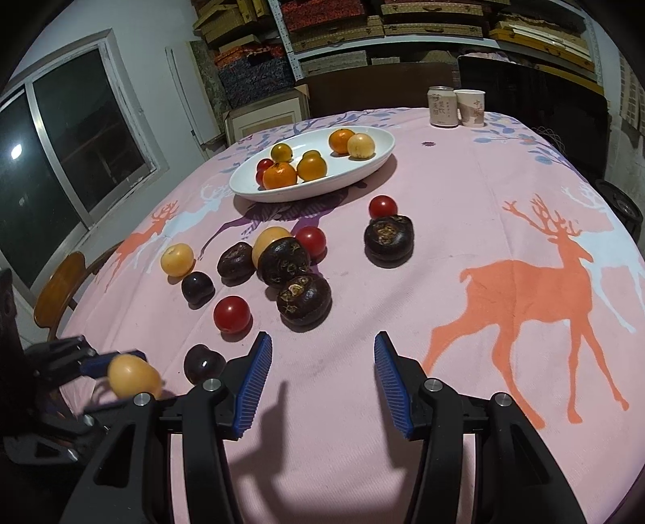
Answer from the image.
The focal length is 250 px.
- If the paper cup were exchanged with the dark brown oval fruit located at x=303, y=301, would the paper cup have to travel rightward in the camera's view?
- No
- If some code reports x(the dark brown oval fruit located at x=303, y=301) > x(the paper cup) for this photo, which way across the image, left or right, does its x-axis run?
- Left
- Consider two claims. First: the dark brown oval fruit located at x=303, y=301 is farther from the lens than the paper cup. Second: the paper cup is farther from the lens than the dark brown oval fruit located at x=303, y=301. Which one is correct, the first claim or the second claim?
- The second claim
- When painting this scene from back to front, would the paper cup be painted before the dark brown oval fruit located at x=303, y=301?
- Yes
